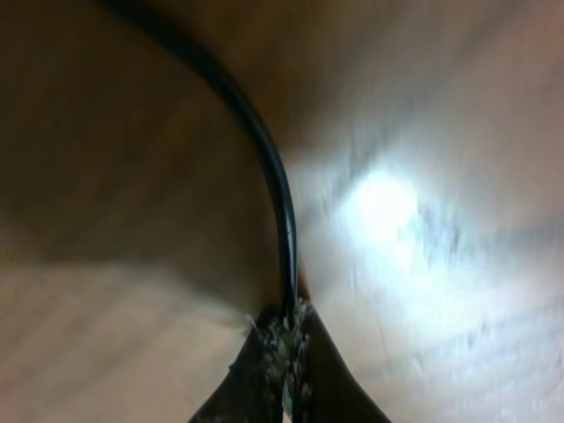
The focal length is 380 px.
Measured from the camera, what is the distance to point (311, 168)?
7.2 cm

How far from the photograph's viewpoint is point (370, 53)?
0.06 metres

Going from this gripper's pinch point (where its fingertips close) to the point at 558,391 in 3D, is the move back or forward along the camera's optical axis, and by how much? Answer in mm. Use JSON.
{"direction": "forward", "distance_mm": 30}

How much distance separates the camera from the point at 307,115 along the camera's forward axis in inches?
2.63

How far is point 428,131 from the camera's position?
0.07 metres

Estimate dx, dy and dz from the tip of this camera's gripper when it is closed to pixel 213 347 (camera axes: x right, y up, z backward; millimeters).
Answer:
(-17, -1, -4)

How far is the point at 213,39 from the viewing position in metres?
0.06

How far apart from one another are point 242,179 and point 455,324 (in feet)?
0.23

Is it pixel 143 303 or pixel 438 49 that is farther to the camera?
pixel 143 303

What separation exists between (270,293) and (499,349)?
72mm

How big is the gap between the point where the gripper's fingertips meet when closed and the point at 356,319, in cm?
2.1

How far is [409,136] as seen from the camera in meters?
0.07

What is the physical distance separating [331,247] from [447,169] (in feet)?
0.09

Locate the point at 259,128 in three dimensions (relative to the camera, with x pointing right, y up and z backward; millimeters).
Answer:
(-4, 15, -67)

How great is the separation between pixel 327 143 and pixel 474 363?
0.09 meters

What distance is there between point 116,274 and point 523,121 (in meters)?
0.09

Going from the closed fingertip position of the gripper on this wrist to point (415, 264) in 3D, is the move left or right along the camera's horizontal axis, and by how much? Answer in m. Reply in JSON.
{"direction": "right", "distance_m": 0.032}

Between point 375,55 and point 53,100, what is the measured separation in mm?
53

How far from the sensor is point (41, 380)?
0.332 feet

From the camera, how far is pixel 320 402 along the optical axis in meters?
0.06

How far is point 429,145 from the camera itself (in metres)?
0.07

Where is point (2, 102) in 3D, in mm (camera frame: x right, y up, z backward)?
(-46, 18, -61)

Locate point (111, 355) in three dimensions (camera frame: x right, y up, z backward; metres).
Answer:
(-0.044, -0.037, -0.098)

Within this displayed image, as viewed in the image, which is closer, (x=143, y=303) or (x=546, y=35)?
(x=546, y=35)
